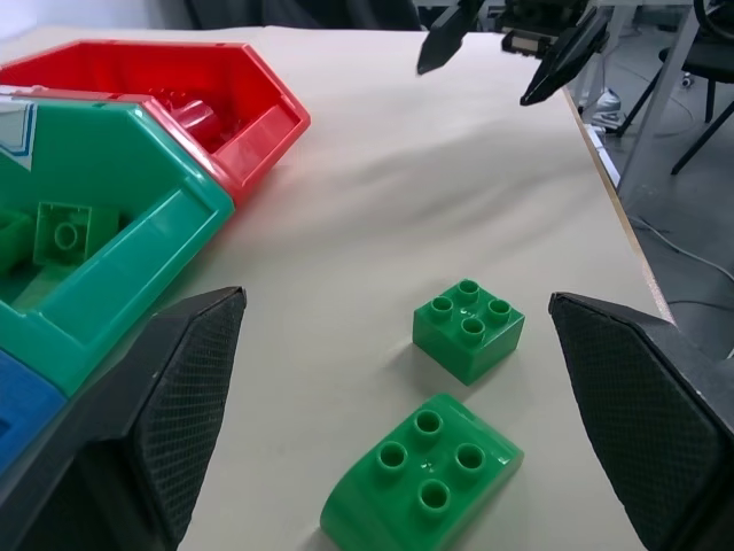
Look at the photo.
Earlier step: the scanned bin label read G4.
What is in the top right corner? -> A black chair
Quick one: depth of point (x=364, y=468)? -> 0.132 meters
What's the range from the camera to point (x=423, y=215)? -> 0.272 meters
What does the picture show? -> A robot gripper is over a pale table with toy bricks on it, next to a row of colored plastic bins.
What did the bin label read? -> G4
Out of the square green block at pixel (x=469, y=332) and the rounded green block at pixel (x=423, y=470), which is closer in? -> the rounded green block
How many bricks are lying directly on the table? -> There are two bricks on the table.
